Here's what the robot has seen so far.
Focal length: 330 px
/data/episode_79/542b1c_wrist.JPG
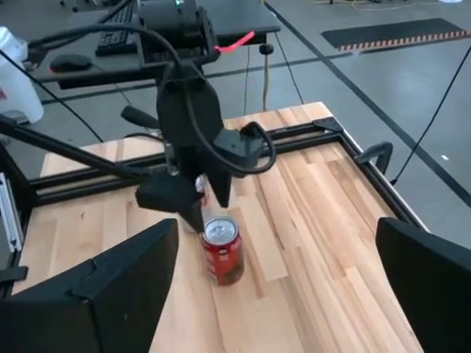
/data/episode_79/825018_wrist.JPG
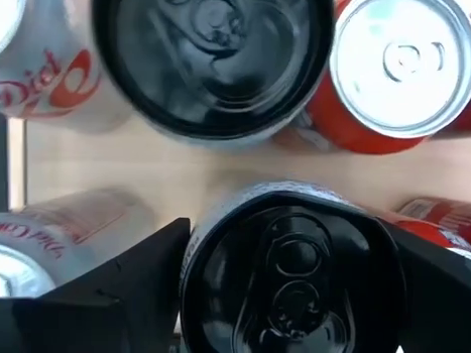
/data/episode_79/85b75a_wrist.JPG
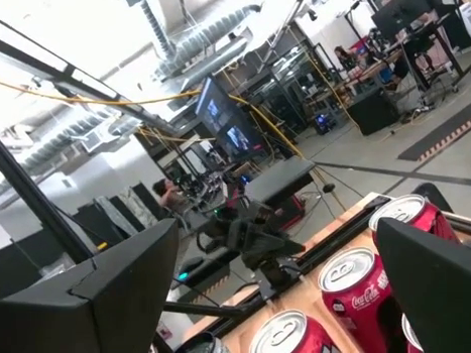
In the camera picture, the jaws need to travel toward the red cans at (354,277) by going down.
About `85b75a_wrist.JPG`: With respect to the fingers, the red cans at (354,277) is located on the right.
